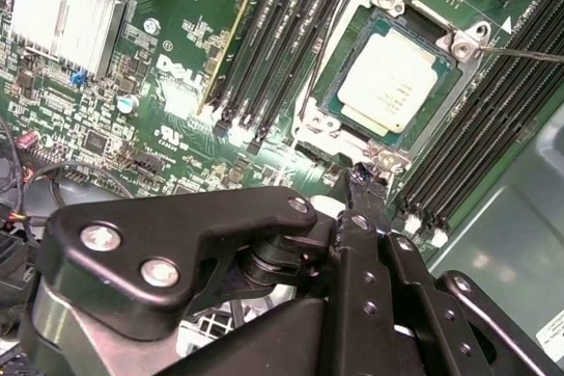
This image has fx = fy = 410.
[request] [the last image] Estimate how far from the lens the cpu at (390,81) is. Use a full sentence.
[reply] From the lens, the cpu at (390,81) is about 21.5 cm away.
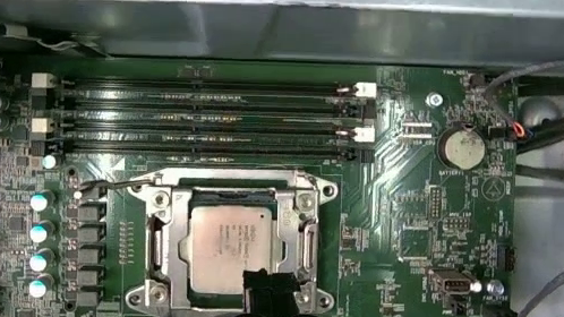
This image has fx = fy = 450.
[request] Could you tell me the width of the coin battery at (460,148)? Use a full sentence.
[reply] To grasp the coin battery at (460,148), the gripper must open about 2.3 cm.
